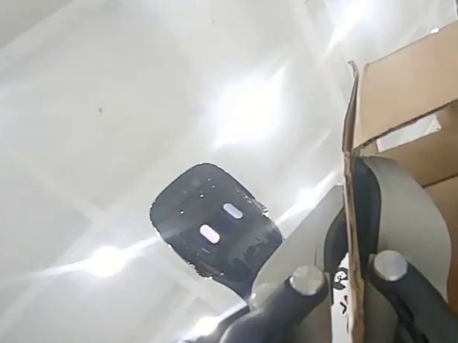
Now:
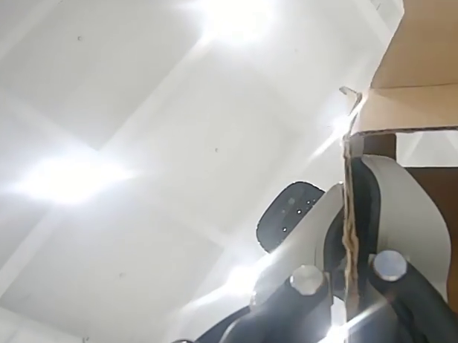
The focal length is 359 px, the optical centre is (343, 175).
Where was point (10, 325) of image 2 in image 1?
out of view
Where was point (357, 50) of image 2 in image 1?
[277, 40]
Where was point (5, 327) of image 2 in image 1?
out of view
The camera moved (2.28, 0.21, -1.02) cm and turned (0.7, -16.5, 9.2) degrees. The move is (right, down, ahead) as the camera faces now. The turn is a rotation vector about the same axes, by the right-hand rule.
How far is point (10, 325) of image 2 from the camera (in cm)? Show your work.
Match in image 1: out of view, so can't triangulate
Estimated depth ~ 343.1 cm
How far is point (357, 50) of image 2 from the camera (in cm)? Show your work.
Match in image 1: (277, 40)
Lens distortion: small
With the camera's turn undone = (277, 40) rotated by (-0.7, 16.5, -9.2) degrees = (361, 51)
Disparity in x = 361 - 357 = 4 px, too small to triangulate
Estimated depth ~ 384.0 cm
